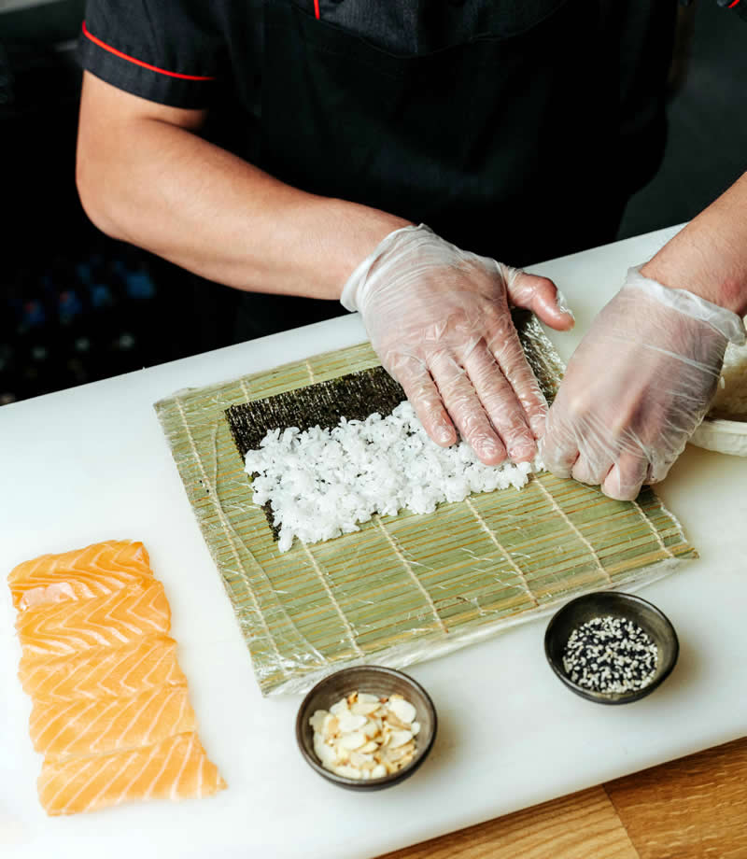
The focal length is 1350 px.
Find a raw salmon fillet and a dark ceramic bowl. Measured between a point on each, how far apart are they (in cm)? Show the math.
Raw salmon fillet: at (105, 681), depth ≈ 77.9 cm
Dark ceramic bowl: at (374, 687), depth ≈ 75.0 cm
Gap across the image ≈ 15.5 cm
Depth gap = 77.9 - 75.0 = 2.9 cm
Distance = √(gap across the image² + depth gap²) = √(15.5² + 2.9²) = 15.8 cm
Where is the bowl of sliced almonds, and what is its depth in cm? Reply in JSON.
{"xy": [365, 726], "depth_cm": 72.4}
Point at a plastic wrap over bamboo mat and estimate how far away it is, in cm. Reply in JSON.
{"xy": [402, 552], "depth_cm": 83.3}
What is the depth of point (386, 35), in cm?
92.9
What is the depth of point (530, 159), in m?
1.006
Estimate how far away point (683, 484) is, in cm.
87.8
